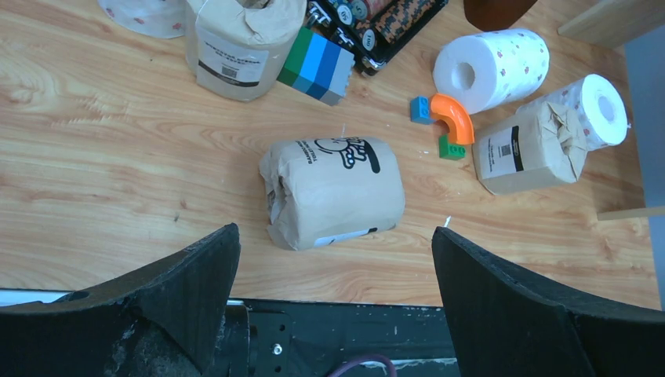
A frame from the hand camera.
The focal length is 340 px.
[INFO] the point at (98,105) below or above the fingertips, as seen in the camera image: Above
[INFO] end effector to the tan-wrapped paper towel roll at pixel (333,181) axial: 12 cm
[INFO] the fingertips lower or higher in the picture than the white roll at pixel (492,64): Lower
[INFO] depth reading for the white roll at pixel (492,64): 43 cm
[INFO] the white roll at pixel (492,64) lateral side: Right
